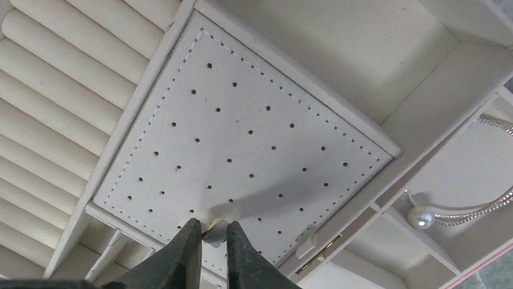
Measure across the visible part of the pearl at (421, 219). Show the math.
True size ≈ 1.5 cm
Endpoints: (411, 209), (429, 226)
Size in pixels = sqrt((429 - 411)^2 + (226 - 209)^2) = 25 px
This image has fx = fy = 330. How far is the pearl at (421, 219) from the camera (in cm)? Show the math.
Depth = focal length * true size / size in pixels = 330 * 1.5 / 25 = 19.8 cm
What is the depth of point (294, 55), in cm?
14.8
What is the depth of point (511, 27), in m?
0.101
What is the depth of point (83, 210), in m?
0.163
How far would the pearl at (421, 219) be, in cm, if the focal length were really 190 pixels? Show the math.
Depth = focal length * true size / size in pixels = 190 * 1.5 / 25 = 11.4 cm
